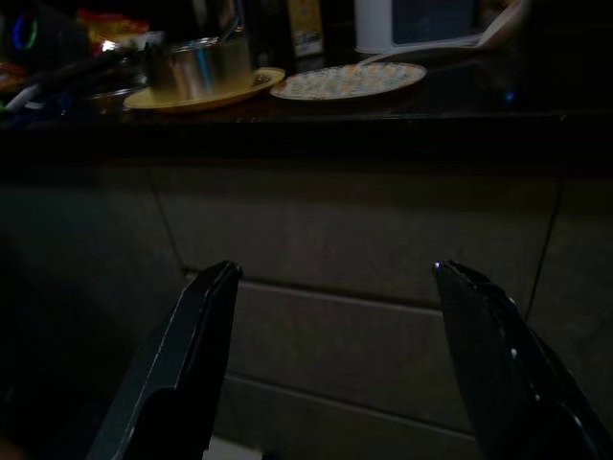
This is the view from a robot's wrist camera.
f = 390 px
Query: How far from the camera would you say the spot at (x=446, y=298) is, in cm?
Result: 10.5cm
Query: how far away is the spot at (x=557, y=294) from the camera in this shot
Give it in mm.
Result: 404mm
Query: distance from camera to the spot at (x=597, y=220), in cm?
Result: 35.3cm
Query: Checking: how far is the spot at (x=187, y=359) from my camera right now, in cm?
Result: 6.9cm
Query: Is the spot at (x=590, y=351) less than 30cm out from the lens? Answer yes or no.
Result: no
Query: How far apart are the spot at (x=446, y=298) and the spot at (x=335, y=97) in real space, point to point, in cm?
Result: 35.2cm
